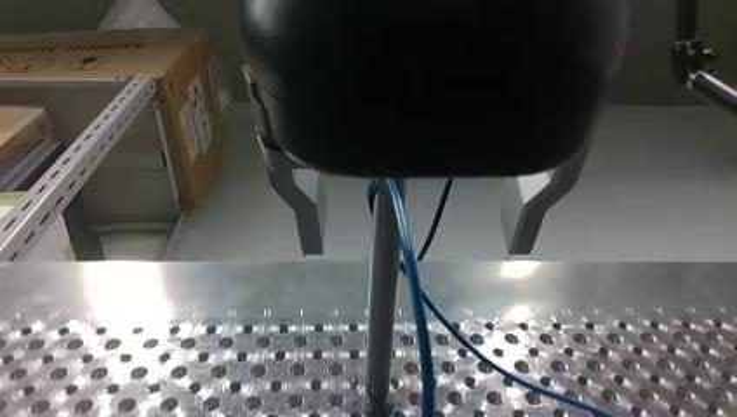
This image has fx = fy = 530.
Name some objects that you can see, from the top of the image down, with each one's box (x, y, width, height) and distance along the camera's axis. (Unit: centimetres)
1. cardboard box: [0, 30, 222, 177], 146.2 cm
2. metal pole: [687, 71, 50, 44], 74.8 cm
3. perforated metal rail: [0, 75, 156, 186], 78.3 cm
4. cardboard box: [0, 106, 52, 57], 120.2 cm
5. metal pole: [365, 184, 35, 231], 21.7 cm

